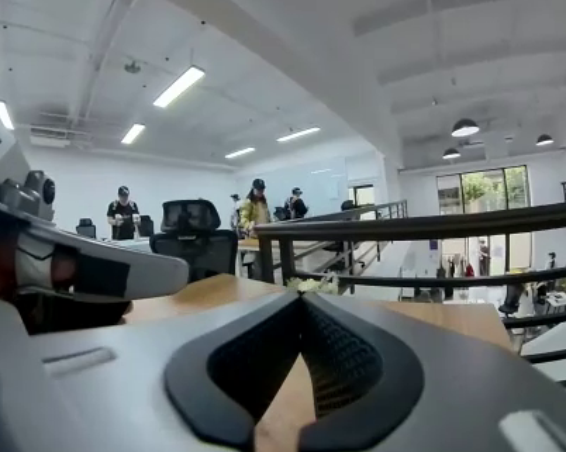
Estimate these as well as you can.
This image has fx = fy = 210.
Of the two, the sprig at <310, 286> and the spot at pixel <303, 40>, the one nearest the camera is the sprig at <310, 286>.
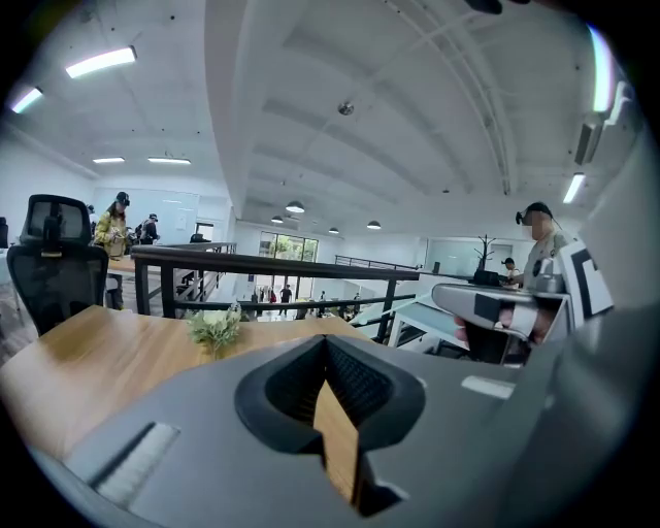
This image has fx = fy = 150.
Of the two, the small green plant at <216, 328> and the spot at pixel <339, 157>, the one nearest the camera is the small green plant at <216, 328>.
